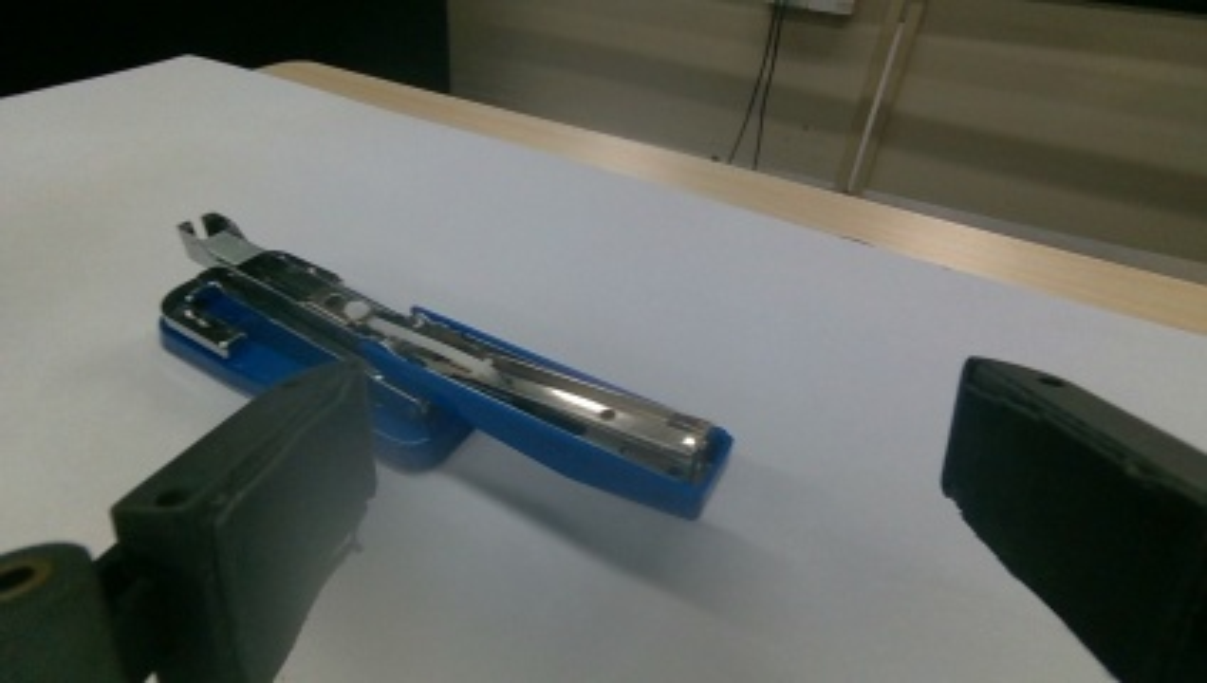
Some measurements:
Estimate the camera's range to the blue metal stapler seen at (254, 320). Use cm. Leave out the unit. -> 21
